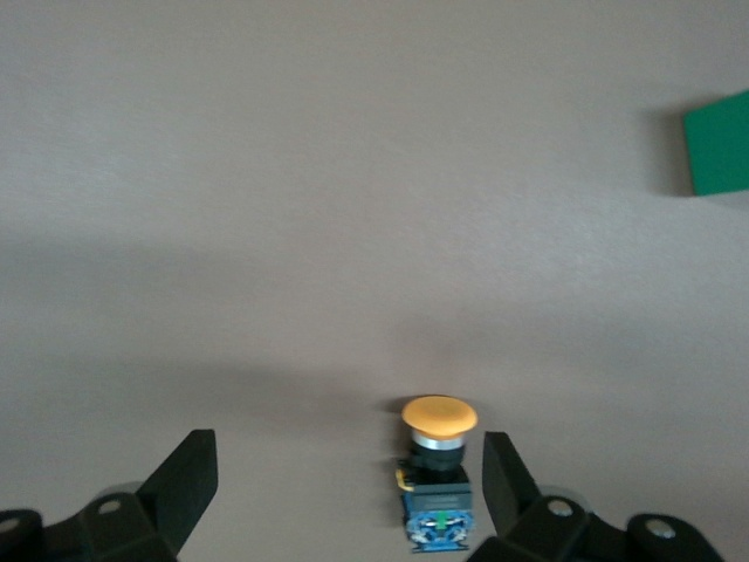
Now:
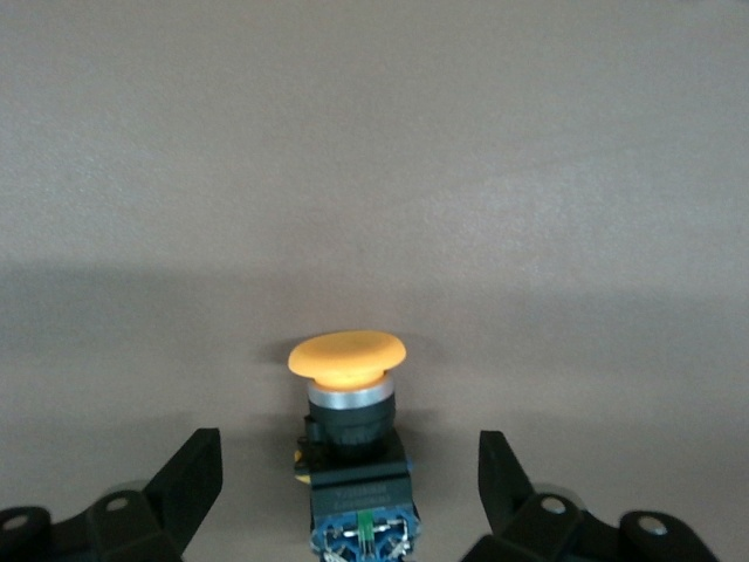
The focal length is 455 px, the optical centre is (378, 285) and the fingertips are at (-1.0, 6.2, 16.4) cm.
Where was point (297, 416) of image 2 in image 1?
[407, 449]
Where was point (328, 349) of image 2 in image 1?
[428, 410]
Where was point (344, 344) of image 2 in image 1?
[439, 409]
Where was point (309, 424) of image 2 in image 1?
[413, 455]
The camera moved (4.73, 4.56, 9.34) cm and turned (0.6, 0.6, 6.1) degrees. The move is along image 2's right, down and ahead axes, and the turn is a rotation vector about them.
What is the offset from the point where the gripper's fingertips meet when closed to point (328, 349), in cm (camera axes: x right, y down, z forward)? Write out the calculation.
Same point in image 1: (428, 410)
Lens distortion: small
Without the rotation = (428, 410) rotated by (-0.6, -0.6, -6.1) degrees = (437, 409)
Disparity in x = 437 - 328 = 109 px
Pixels from centre = 437 - 378 = 59 px
Depth = (focal length * move right - pixels from centre * move ahead) / disparity = (455 * 4.73 - 59 * 9.34) / 109 = (2152.15 - 551.06) / 109 = 1601.09 / 109 = 14.7 cm
Right of the camera = (x - centre x) * depth / focal length = (328 - 378) * 14.7 / 455 = -1.6 cm
Down from the camera = (y - centre y) * depth / focal length = (349 - 285) * 14.7 / 455 = 2.1 cm
From the fingertips = (right, down, depth) - fingertips = (-1.6, 2.1, 14.7) - (-1.0, 6.2, 16.4) = (-0.6, -4.1, -1.7) cm
Between the fingers? no
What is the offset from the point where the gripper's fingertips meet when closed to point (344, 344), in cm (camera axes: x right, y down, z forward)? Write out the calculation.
Same point in image 1: (439, 409)
Lens distortion: small
Without the rotation = (439, 409) rotated by (-0.6, -0.6, -6.1) degrees = (447, 407)
Disparity in x = 447 - 344 = 103 px
Pixels from centre = 447 - 378 = 69 px
Depth = (focal length * move right - pixels from centre * move ahead) / disparity = (455 * 4.73 - 69 * 9.34) / 103 = (2152.15 - 644.46) / 103 = 1507.69 / 103 = 14.6 cm
Right of the camera = (x - centre x) * depth / focal length = (344 - 378) * 14.6 / 455 = -1.1 cm
Down from the camera = (y - centre y) * depth / focal length = (344 - 285) * 14.6 / 455 = 1.9 cm
From the fingertips = (right, down, depth) - fingertips = (-1.1, 1.9, 14.6) - (-1.0, 6.2, 16.4) = (-0.1, -4.3, -1.8) cm
Between the fingers? no
